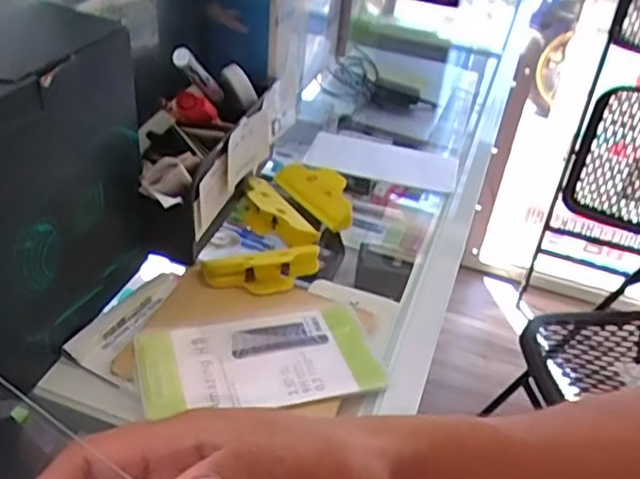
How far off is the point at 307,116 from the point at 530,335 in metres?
0.84

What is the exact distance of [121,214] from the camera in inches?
17.98

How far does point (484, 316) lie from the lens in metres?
2.09

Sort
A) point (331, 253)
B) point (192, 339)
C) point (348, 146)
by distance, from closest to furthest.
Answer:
point (192, 339), point (348, 146), point (331, 253)

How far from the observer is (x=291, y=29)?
64.0cm

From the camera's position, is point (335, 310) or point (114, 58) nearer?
point (114, 58)

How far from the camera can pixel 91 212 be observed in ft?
1.38

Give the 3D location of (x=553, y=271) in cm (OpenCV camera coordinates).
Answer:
(76.1, 10.3, 206.5)

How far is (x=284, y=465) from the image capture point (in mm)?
204

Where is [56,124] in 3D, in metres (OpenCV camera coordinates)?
(-0.151, -0.066, 0.363)

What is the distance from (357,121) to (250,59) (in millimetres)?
547

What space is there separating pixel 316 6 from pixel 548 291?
62.15 inches

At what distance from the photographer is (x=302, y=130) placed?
3.128 feet

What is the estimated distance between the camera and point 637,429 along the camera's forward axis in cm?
34.7

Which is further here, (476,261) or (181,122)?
(476,261)

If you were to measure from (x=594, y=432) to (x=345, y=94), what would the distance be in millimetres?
882

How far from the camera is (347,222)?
58.8cm

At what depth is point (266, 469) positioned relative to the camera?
197 millimetres

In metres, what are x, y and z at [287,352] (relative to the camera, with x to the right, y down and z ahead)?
(-0.023, 0.081, 0.455)

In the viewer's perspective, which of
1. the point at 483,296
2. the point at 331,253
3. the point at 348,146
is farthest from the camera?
the point at 483,296

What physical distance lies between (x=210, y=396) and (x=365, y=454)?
0.19 metres

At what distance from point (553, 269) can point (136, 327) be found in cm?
182.0
